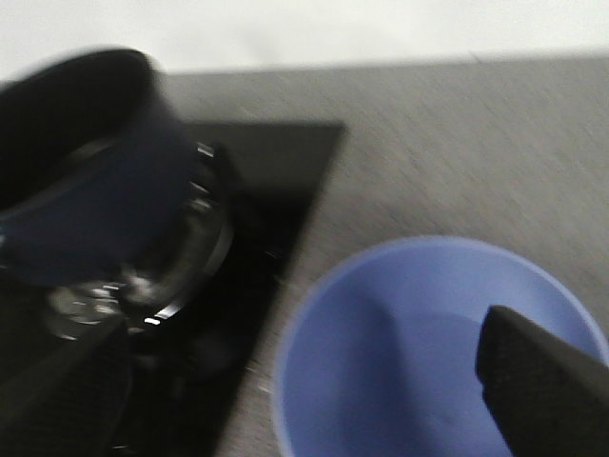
Align with the lighter blue bowl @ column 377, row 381: left or right? Format: JSON
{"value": "right"}
Project the fingertip-to-lighter blue bowl vector onto the approach axis: how long is it? (Unit: millimetres) Format: JSON
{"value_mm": 119}
